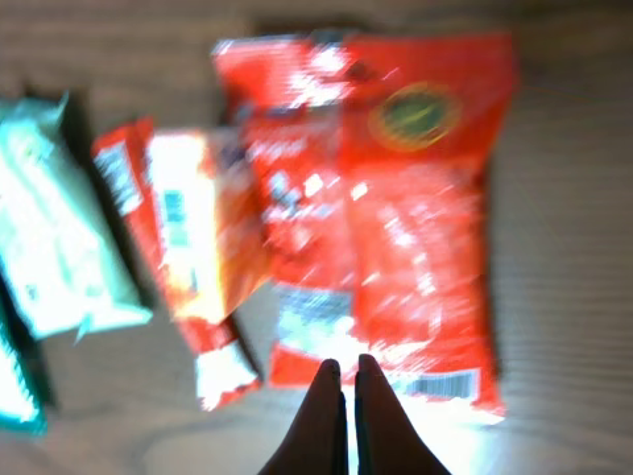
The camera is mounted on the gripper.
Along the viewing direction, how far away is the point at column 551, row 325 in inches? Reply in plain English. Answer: The distance between the lens and the point at column 551, row 325 is 7.2 inches.
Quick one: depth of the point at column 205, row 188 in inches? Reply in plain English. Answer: The depth of the point at column 205, row 188 is 6.3 inches.
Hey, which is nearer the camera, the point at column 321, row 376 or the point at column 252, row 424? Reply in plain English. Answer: In this photo, of the point at column 321, row 376 and the point at column 252, row 424, the one closer to the camera is the point at column 321, row 376.
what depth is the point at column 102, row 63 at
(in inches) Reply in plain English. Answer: Seen from the camera, the point at column 102, row 63 lies at a depth of 8.6 inches.
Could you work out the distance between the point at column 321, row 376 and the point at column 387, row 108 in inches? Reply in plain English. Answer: The point at column 321, row 376 and the point at column 387, row 108 sit about 4.3 inches from each other.
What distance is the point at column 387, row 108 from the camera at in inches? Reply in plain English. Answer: The point at column 387, row 108 is at a depth of 6.2 inches.
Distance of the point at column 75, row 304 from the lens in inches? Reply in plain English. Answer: The depth of the point at column 75, row 304 is 9.3 inches.
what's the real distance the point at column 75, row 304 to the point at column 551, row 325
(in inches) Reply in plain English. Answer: The distance separating the point at column 75, row 304 and the point at column 551, row 325 is roughly 9.4 inches.
